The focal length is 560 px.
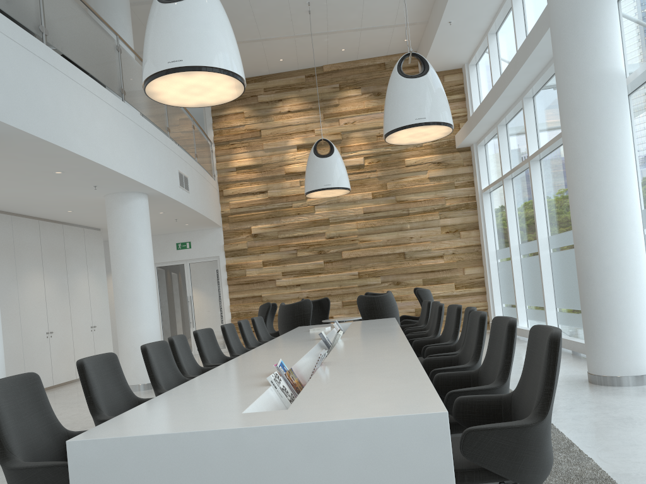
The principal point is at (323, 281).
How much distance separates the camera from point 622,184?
18.3 feet

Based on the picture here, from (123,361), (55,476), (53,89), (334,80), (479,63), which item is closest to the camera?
(55,476)

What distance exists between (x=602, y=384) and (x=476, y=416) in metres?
3.60

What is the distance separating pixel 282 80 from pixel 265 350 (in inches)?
395

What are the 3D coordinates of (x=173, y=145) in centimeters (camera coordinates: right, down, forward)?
(-266, -241, 998)

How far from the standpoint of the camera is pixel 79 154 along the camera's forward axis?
256 inches

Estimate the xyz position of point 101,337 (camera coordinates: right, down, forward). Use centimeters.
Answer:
(-465, 119, 1175)

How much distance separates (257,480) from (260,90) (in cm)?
1284

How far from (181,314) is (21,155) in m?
8.15

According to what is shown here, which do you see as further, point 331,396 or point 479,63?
point 479,63

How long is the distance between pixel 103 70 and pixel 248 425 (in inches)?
266

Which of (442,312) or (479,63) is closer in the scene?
(442,312)

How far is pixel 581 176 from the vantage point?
5742mm

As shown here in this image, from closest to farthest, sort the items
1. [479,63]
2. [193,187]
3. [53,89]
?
1. [53,89]
2. [193,187]
3. [479,63]

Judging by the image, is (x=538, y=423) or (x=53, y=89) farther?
(x=53, y=89)

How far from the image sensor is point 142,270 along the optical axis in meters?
8.75

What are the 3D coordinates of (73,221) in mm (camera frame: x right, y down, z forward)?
(-4868, -1156, 10916)

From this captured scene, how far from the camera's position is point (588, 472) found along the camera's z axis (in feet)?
10.9

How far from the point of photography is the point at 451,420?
315cm

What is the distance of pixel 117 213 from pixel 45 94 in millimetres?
2929

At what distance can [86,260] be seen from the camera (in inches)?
452

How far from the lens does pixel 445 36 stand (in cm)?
1134

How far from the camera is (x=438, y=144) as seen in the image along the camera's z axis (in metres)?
13.2
